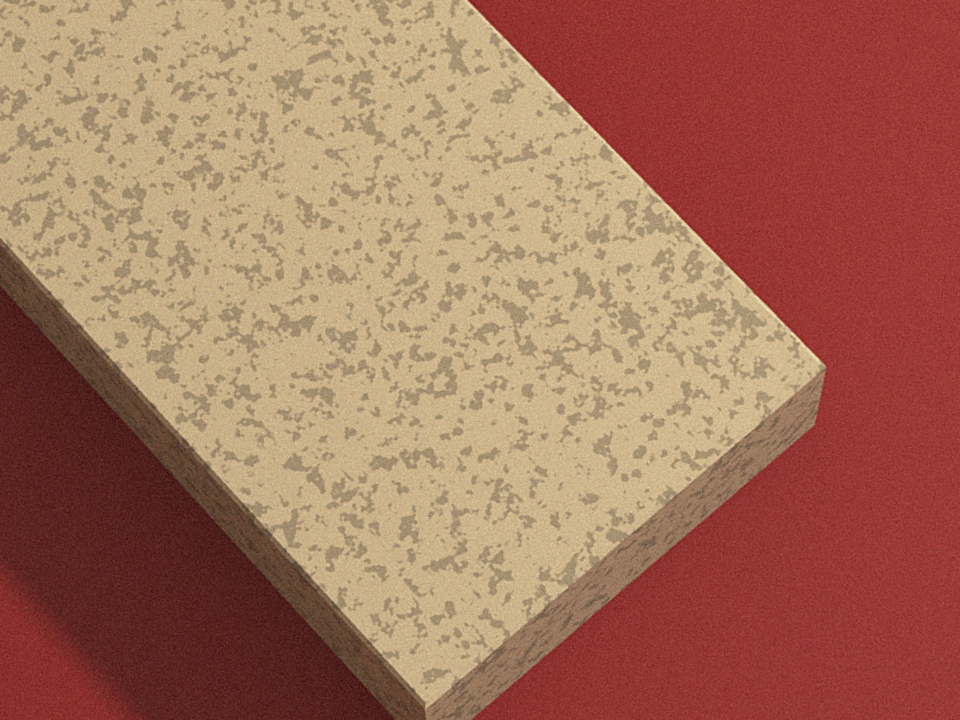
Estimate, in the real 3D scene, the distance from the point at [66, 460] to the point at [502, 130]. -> Around 10.5cm, point to point.
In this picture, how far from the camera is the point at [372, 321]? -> It's 76.5cm away.
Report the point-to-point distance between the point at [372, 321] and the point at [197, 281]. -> Straight line: 3.3cm.
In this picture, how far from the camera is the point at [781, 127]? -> Maybe 81.5cm.
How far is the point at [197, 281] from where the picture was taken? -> It's about 76.8cm away.
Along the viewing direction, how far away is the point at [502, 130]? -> It's about 77.9cm away.
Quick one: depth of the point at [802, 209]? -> 80.9cm or so.
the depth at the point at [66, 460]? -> 79.2cm from the camera.
